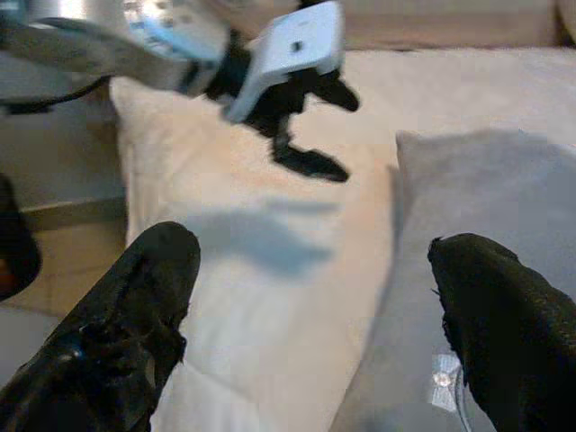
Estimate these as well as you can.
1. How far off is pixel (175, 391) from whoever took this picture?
About 12.1 inches.
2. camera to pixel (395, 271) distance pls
About 13.5 inches.
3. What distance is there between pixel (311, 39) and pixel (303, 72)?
About 0.7 inches.
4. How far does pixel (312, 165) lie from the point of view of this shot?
About 11.0 inches.
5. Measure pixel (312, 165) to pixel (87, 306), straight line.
About 8.9 inches.
